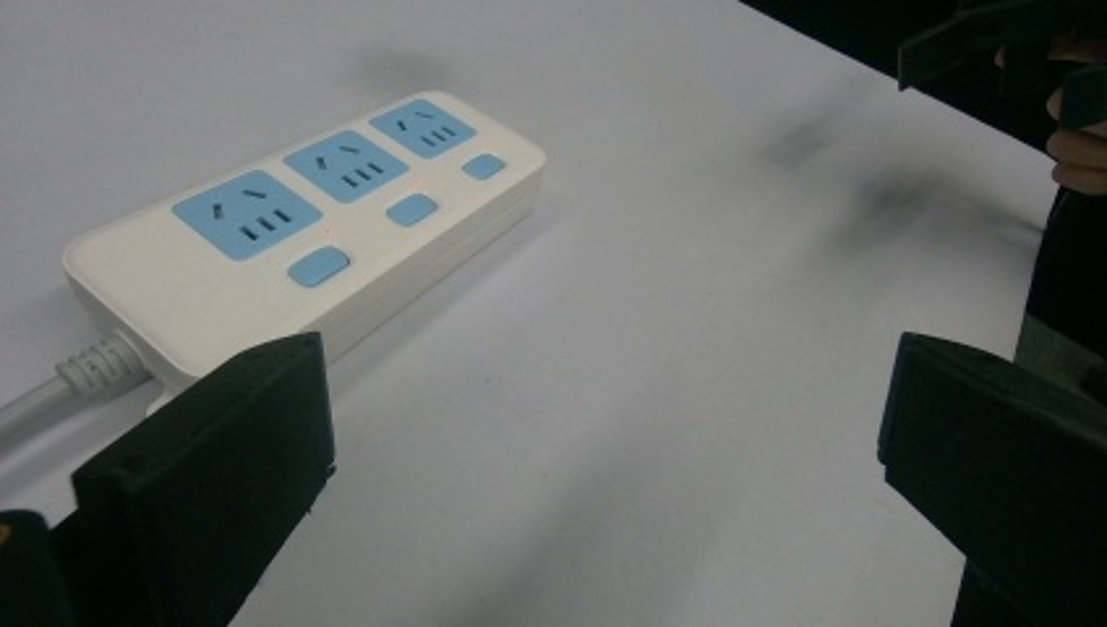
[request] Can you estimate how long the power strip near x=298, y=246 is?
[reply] 163 millimeters
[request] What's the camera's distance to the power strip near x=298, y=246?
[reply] 180 millimeters
